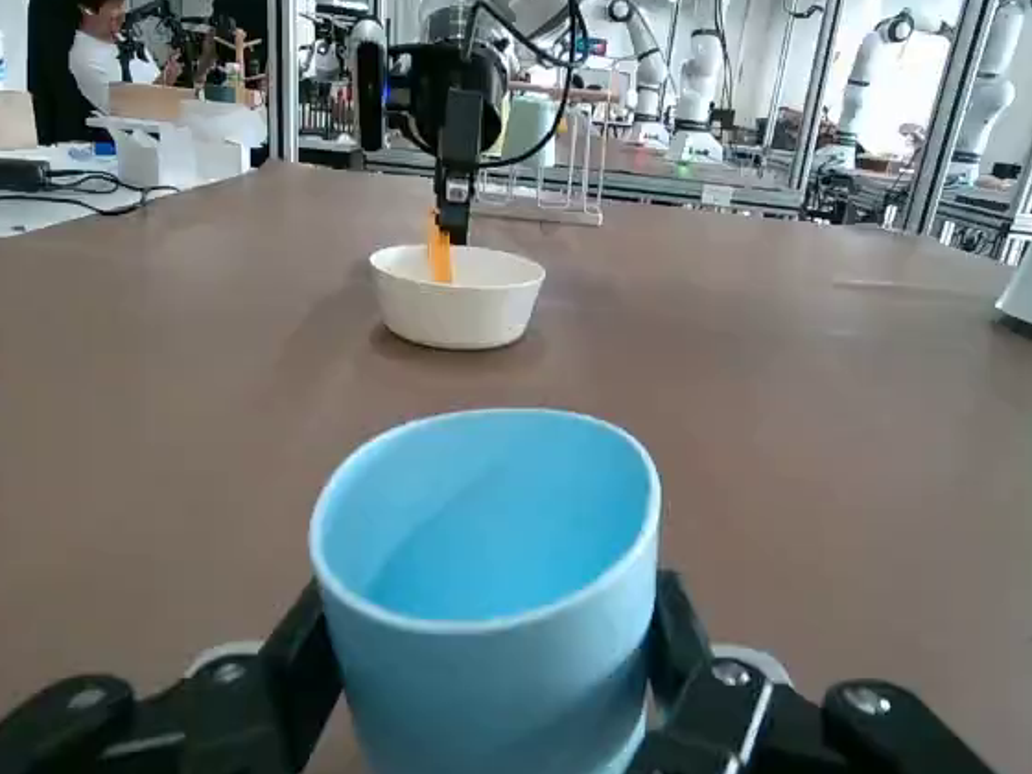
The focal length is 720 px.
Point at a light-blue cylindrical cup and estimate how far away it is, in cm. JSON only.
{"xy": [483, 542], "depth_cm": 17.4}
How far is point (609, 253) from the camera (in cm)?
82.6
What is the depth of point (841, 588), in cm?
26.4
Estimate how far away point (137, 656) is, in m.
0.199
